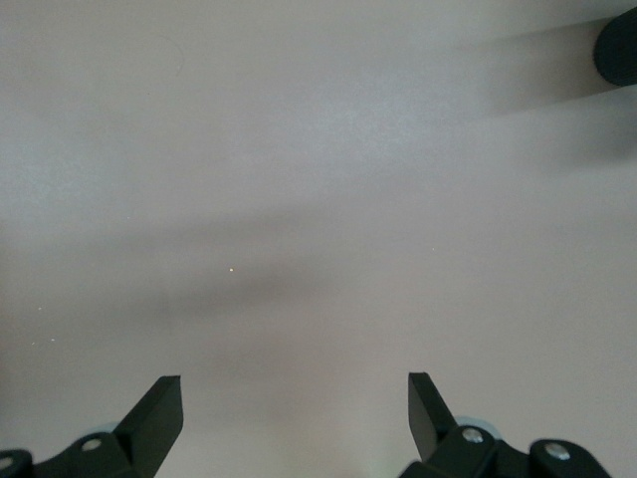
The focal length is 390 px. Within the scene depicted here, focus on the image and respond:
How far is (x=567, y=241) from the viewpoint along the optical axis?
0.588 meters

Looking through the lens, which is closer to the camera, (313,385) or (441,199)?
(441,199)

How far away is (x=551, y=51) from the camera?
0.539 meters

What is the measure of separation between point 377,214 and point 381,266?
8.0cm

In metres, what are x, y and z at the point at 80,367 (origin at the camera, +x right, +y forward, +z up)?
(-0.393, 0.622, -0.208)

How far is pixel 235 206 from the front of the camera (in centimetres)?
57.6

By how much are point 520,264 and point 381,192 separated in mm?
245

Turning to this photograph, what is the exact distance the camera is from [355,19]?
1.740 ft

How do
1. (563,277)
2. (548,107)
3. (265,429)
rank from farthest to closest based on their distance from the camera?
(265,429) > (563,277) > (548,107)

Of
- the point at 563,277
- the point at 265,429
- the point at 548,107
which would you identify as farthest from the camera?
the point at 265,429

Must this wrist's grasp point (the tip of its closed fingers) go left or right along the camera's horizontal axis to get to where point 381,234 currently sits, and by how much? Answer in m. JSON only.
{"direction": "right", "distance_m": 0.103}

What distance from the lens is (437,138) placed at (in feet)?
1.835

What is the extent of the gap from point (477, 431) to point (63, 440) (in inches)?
30.54

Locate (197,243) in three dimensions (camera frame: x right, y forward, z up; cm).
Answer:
(-18.8, 58.6, -0.4)

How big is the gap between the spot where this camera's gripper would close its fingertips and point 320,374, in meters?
0.489

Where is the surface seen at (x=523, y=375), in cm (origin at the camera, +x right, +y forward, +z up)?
(33.2, 62.8, -22.3)

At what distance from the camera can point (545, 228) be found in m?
0.584

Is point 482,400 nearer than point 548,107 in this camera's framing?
No

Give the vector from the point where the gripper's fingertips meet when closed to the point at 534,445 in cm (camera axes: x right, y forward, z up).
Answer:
(6.8, -6.2, 0.5)

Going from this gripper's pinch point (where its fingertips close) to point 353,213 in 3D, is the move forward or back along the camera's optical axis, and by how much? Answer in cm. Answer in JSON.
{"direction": "forward", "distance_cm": 41.5}

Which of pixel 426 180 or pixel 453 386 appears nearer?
pixel 426 180

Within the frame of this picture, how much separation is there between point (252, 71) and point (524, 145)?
0.408 m

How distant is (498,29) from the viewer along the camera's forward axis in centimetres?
53.3

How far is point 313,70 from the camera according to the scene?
0.542 metres

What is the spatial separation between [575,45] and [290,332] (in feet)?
1.938

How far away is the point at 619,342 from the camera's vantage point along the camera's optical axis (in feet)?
2.027

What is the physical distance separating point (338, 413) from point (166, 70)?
0.593 meters
